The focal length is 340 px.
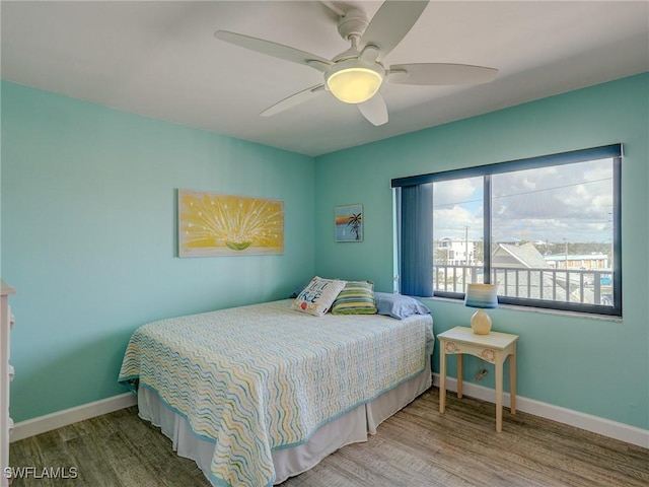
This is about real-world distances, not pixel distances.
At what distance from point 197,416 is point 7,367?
901 millimetres

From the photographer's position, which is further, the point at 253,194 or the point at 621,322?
the point at 253,194

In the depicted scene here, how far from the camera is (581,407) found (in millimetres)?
2514

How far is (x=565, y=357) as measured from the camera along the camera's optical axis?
8.50 feet

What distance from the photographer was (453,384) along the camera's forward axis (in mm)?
3152

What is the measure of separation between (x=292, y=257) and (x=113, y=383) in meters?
2.15

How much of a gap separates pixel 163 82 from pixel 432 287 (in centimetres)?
287

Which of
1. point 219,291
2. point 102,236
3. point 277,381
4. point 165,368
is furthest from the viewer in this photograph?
point 219,291

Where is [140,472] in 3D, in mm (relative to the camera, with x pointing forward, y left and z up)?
(2039, 1107, -1375)

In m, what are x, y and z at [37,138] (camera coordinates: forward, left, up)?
(2.45, 2.08, 0.76)

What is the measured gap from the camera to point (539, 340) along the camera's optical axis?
270cm

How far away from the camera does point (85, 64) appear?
2.11 metres

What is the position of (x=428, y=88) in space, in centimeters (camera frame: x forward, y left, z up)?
(247, -76, 113)

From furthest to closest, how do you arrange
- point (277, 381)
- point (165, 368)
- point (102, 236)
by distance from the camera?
point (102, 236), point (165, 368), point (277, 381)

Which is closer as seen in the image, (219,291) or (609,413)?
(609,413)

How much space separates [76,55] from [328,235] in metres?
2.88

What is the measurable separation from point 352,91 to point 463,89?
1.29m

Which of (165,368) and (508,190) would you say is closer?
(165,368)

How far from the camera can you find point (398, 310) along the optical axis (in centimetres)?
302

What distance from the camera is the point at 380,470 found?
6.79 feet

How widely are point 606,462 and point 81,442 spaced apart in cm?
344

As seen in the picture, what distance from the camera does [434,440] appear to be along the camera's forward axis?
237 cm

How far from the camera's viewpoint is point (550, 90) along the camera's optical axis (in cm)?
253
